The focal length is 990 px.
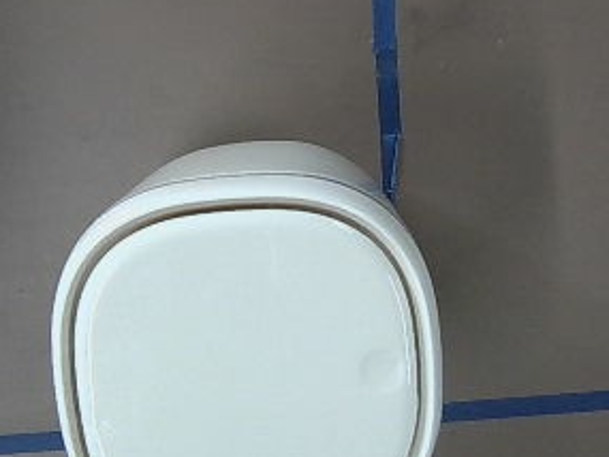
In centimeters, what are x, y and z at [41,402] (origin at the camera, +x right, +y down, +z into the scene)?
(-12.5, 8.3, 48.2)

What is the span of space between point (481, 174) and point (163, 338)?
190 mm

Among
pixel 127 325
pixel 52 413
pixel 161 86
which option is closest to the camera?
pixel 127 325

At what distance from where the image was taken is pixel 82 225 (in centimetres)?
46.1

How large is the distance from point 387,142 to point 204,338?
16.1 centimetres

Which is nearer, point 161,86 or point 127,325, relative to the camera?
point 127,325

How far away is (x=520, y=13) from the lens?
43.7cm

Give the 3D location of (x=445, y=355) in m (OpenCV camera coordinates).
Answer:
(0.067, 0.060, 0.476)

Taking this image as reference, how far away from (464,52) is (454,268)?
10.1cm

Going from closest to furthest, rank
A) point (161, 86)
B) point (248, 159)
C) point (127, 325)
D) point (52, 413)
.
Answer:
point (127, 325) < point (248, 159) < point (161, 86) < point (52, 413)

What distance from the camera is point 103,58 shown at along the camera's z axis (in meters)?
0.442

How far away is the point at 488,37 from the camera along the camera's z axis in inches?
17.30

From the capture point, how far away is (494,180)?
455mm

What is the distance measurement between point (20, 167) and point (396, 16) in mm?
185

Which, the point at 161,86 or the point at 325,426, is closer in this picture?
the point at 325,426

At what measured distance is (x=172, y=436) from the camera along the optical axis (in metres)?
0.336

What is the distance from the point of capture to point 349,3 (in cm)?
43.6

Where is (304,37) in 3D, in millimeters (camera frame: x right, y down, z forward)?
(0, -86, 440)

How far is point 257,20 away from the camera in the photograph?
1.437ft

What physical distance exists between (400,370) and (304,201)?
0.066 m

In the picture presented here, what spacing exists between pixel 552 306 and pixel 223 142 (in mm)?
173

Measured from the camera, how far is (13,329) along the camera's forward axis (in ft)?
1.554
